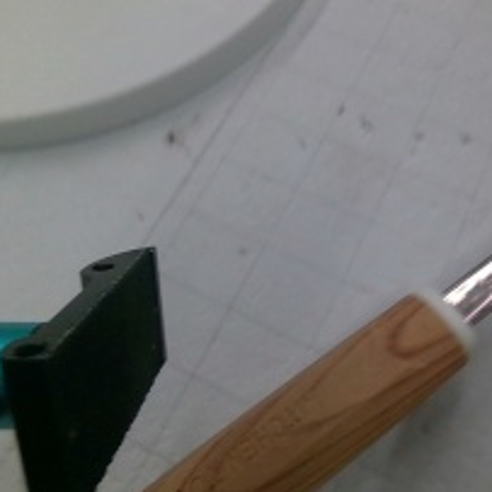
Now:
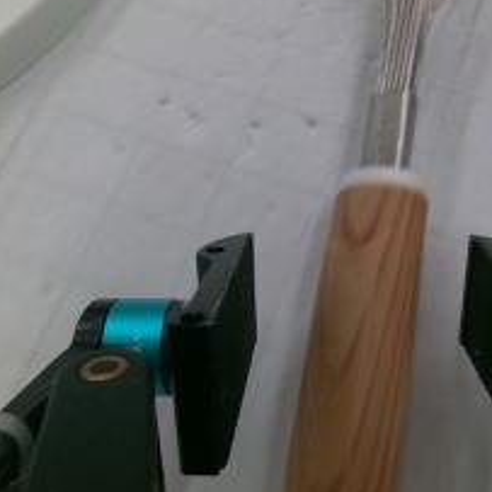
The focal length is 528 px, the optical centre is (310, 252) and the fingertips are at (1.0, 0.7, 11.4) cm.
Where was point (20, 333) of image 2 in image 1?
[219, 287]
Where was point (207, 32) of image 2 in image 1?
[377, 59]
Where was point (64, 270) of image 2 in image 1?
[257, 239]
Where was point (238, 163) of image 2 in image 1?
[405, 167]
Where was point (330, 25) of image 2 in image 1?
[480, 62]
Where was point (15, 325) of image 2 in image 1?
[215, 280]
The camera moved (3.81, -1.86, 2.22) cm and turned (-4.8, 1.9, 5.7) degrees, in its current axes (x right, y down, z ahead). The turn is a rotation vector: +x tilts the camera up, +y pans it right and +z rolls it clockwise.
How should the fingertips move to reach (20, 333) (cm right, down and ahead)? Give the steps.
Same point in image 1: (219, 287)
Lens distortion: small
Without the rotation = (219, 287) rotated by (4.8, -1.9, -5.7) degrees = (203, 253)
Shift in x = 203 - 20 = 183 px
Pixels from centre = 203 - 310 = -107 px
Depth = (focal length * move right - pixels from centre * move ahead) / shift = (528 * 3.81 - (-107) * 2.22) / 183 = (2011.68 - (-237.54)) / 183 = 2249.22 / 183 = 12.3 cm
Right of the camera = (x - centre x) * depth / focal length = (20 - 310) * 12.3 / 528 = -6.8 cm
Down from the camera = (y - centre y) * depth / focal length = (333 - 252) * 12.3 / 528 = 1.9 cm
Offset = (right, down, depth) - fingertips = (-6.8, 1.9, 12.3) - (1.0, 0.7, 11.4) = (-7.8, 1.2, 0.9) cm
Between the fingers? no
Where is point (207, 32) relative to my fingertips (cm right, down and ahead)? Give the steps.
Same point in image 1: (377, 59)
Lens distortion: small
Without the rotation = (377, 59) rotated by (4.8, -1.9, -5.7) degrees = (339, 3)
Shift in x = 339 - 207 = 132 px
Pixels from centre = 339 - 310 = 29 px
Depth = (focal length * move right - pixels from centre * move ahead) / shift = (528 * 3.81 - 29 * 2.22) / 132 = (2011.68 - 64.38) / 132 = 1947.3 / 132 = 14.8 cm
Right of the camera = (x - centre x) * depth / focal length = (207 - 310) * 14.8 / 528 = -2.9 cm
Down from the camera = (y - centre y) * depth / focal length = (32 - 252) * 14.8 / 528 = -6.2 cm
Offset = (right, down, depth) - fingertips = (-2.9, -6.2, 14.8) - (1.0, 0.7, 11.4) = (-3.9, -6.9, 3.4) cm
Between the fingers? no
